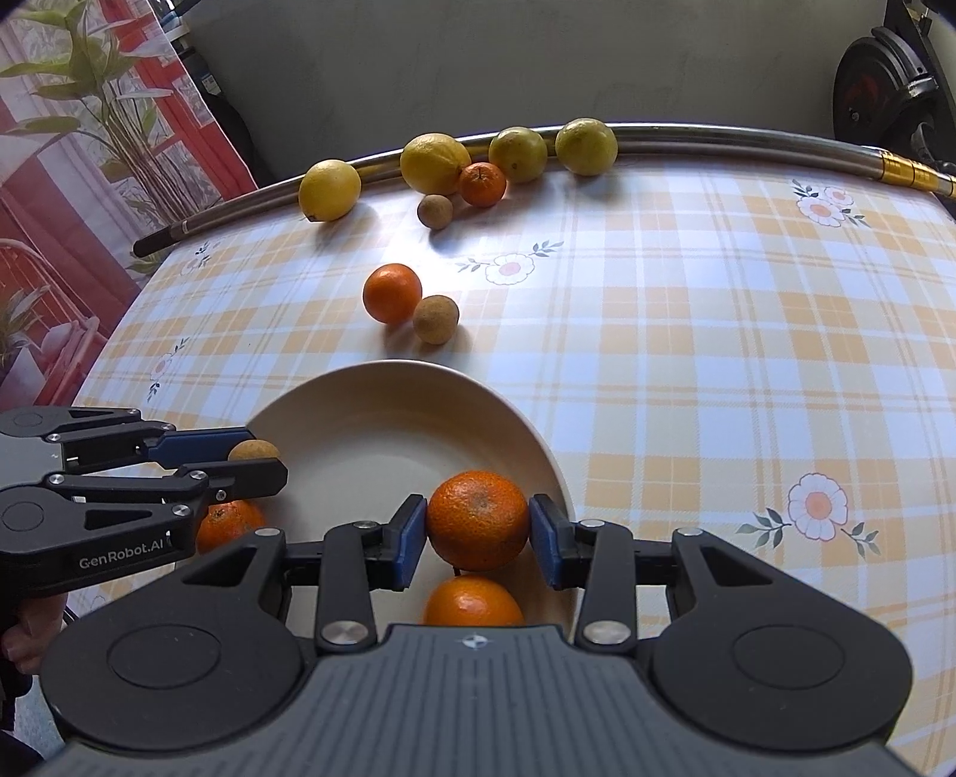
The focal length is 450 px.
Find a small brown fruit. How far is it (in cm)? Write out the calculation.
Location: (436, 314)
Endpoints: (429, 344), (441, 295)
Size in pixels = √((441 - 429)² + (344 - 295)²) = 50 px
Real size ≈ 2.7 cm
Depth = focal length × real size / size in pixels = 450 × 2.7 / 50 = 24.3 cm
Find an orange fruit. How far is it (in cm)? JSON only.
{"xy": [476, 519], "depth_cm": 12.7}
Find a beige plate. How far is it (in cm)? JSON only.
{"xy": [366, 435], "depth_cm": 22.1}
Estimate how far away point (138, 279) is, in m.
0.709
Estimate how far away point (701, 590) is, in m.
0.064
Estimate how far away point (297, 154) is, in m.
1.421
